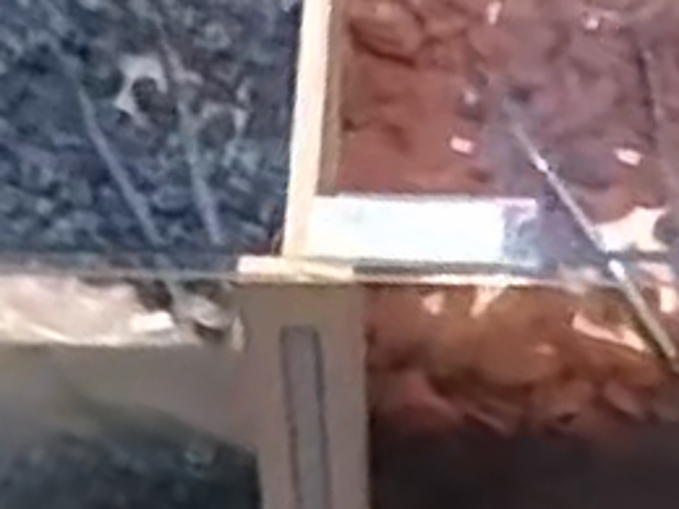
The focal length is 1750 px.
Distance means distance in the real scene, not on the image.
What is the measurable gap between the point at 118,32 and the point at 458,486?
397mm

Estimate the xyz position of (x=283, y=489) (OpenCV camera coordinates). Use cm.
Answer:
(-3.3, 14.2, 107.4)

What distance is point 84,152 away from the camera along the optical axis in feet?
3.682

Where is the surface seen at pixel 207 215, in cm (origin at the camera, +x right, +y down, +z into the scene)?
(-7.8, -2.3, 107.5)

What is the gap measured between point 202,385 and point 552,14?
401 millimetres

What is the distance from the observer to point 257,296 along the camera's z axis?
88.2 centimetres

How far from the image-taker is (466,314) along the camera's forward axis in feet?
3.376

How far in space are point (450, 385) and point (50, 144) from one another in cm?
30.6

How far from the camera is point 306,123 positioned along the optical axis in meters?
0.917

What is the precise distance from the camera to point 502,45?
1.151 m

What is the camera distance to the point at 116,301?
3.386 ft

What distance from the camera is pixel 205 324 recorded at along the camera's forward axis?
1008 millimetres

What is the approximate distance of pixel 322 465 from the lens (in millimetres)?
1046

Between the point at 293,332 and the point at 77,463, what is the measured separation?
22.8 cm

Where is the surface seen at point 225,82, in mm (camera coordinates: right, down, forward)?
(-72, -112, 1166)

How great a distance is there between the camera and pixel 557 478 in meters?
1.031
